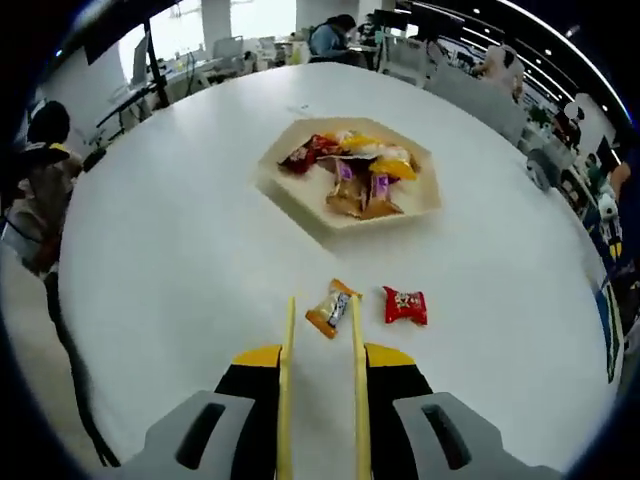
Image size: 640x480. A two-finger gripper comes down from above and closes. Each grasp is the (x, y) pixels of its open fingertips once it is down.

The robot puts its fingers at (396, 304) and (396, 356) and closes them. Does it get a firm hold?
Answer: No

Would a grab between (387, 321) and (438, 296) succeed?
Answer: No

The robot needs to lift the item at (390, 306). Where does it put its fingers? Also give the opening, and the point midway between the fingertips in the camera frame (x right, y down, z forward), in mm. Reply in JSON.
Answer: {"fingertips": [[403, 273], [407, 346]], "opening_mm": 66, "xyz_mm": [69, 51, 162]}

